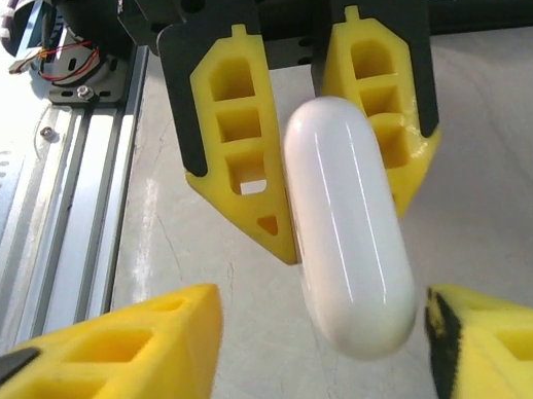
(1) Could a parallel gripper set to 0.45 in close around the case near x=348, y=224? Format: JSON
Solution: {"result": false}
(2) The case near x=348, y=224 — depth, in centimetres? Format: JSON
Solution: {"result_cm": 8.1}
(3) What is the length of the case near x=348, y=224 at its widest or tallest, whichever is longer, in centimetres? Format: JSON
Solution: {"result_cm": 5.4}
